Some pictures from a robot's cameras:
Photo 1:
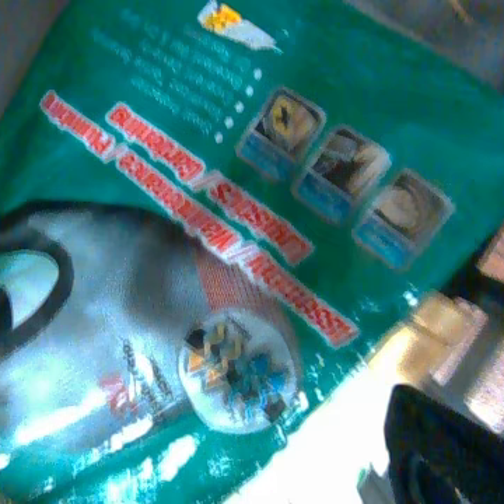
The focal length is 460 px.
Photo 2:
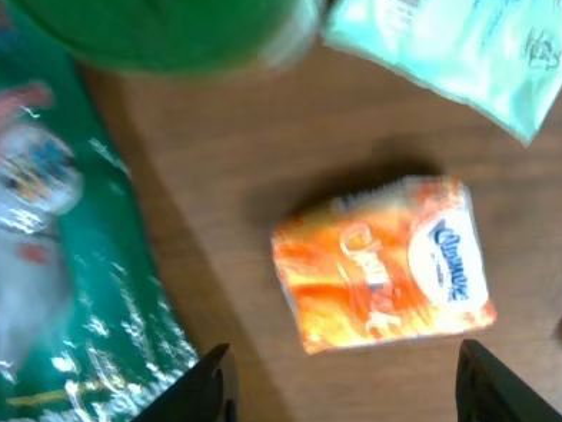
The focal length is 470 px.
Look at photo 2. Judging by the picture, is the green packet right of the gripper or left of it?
right

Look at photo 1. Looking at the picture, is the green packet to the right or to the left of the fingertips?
left

